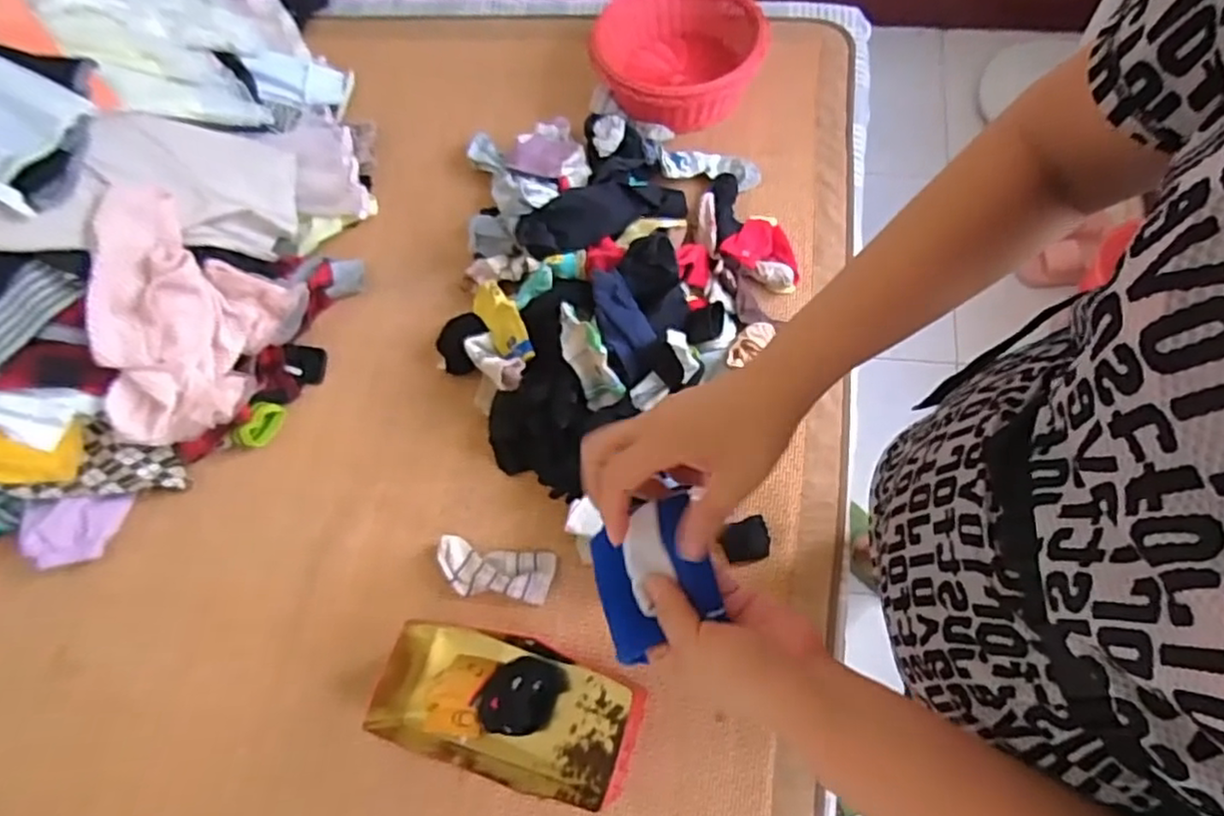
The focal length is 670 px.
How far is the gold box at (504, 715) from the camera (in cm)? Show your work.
Edges: (387, 664), (630, 756)
Physical span ≈ 30.2 cm
Apparent span = sqrt((630 - 387)^2 + (756 - 664)^2) = 260 px
Depth = focal length * physical span / apparent span = 670 * 30.2 / 260 = 77.8 cm
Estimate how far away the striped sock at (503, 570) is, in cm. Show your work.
Edges: (434, 555), (555, 576)
Physical span ≈ 15.8 cm
Apparent span = sqrt((555 - 434)^2 + (576 - 555)^2) = 123 px
Depth = focal length * physical span / apparent span = 670 * 15.8 / 123 = 86.1 cm
